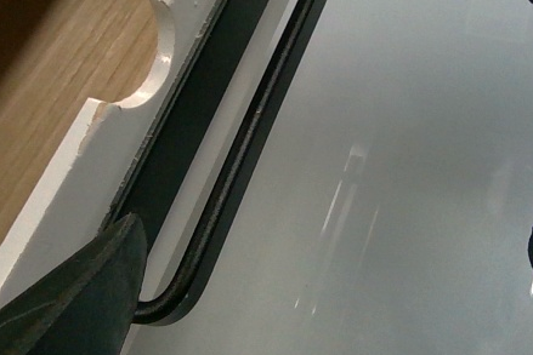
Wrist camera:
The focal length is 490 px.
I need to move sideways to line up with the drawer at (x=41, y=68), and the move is 14.2 cm left.
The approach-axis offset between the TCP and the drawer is 16.3 cm.
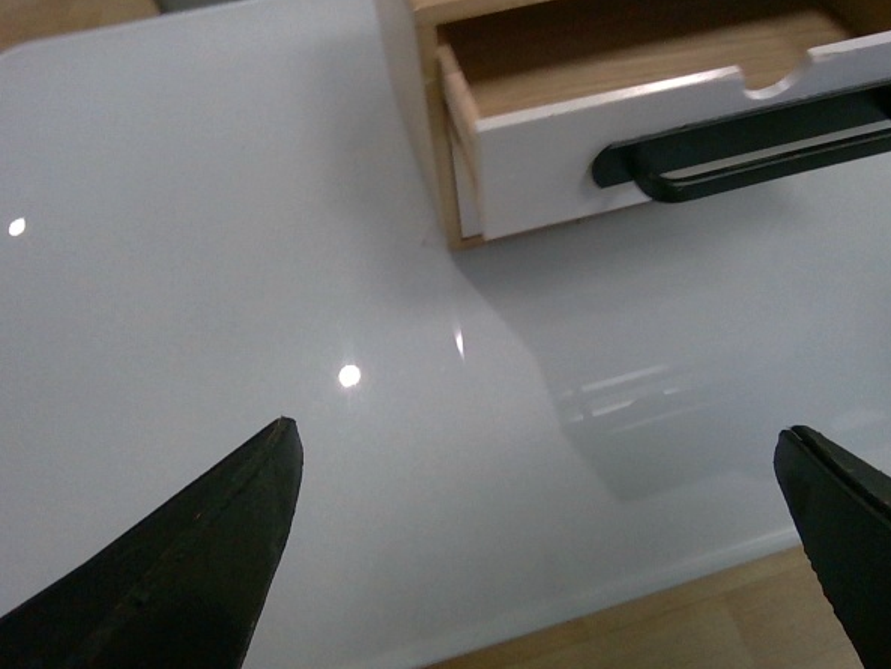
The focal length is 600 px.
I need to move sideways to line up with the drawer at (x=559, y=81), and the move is 4.4 cm right.
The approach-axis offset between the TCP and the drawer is 33.6 cm.
